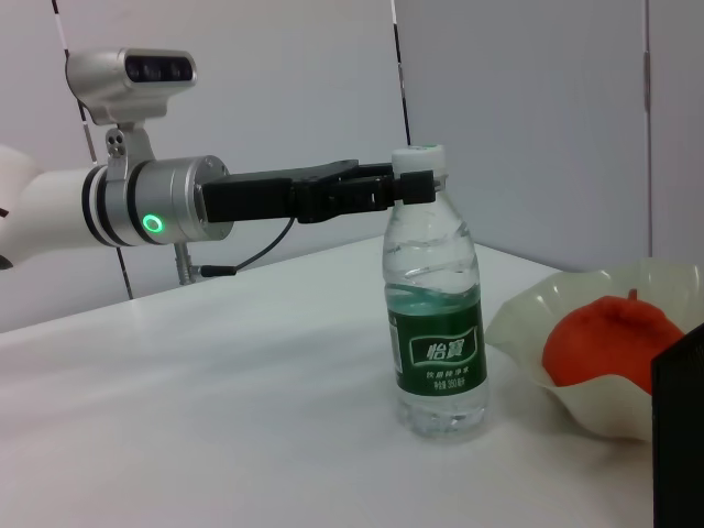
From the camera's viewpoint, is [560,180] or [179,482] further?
[560,180]

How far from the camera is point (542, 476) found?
38.3cm

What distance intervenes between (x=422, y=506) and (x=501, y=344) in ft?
0.393

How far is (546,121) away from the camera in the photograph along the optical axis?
67.3 cm

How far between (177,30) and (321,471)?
22.91 inches

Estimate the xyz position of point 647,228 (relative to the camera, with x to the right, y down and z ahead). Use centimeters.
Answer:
(25.4, -3.3, 59.3)

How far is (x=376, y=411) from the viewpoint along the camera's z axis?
1.567 ft

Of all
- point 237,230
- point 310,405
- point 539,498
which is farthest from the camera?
point 237,230

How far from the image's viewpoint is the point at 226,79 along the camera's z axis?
82.3 cm

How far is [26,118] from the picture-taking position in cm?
75.7

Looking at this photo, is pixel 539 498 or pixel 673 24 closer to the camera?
pixel 539 498

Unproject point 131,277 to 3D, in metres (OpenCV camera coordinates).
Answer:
(-0.286, 0.015, 0.841)

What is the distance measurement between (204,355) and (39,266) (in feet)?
1.012

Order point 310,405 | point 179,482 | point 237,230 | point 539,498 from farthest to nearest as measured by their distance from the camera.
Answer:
point 237,230, point 310,405, point 179,482, point 539,498

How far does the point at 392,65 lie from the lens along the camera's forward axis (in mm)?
890

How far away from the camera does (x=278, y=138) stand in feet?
2.830

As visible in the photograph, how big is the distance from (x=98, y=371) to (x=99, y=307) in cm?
23.3

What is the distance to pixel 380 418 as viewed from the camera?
468 millimetres

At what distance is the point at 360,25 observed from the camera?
0.863 metres

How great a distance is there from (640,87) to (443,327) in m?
0.313

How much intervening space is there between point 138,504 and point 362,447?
14.3cm

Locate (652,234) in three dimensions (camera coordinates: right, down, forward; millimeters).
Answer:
(258, -27, 590)

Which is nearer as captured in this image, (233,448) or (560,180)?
(233,448)
